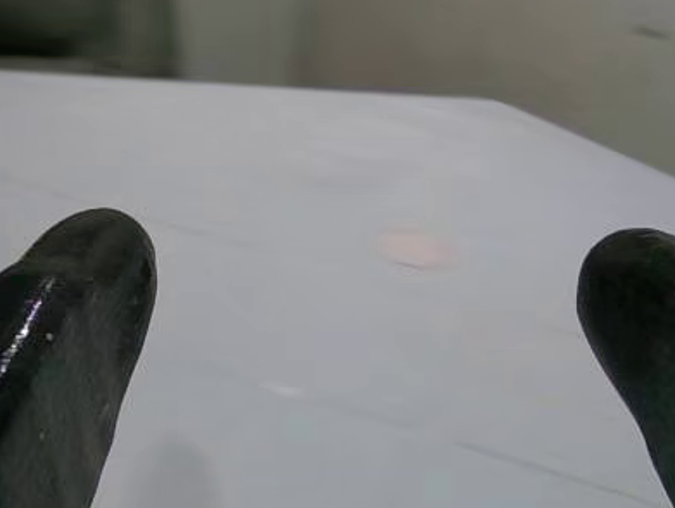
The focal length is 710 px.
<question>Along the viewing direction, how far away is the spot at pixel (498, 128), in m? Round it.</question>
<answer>approx. 0.83m</answer>
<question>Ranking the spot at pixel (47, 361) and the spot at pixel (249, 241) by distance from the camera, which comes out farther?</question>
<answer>the spot at pixel (249, 241)</answer>
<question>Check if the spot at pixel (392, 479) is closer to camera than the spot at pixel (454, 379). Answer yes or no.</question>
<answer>yes</answer>
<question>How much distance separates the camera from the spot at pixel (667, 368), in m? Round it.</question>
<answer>approx. 0.08m</answer>
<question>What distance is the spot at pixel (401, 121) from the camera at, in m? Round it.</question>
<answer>approx. 0.86m</answer>
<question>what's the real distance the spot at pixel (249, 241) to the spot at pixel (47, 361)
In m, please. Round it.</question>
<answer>approx. 0.37m</answer>
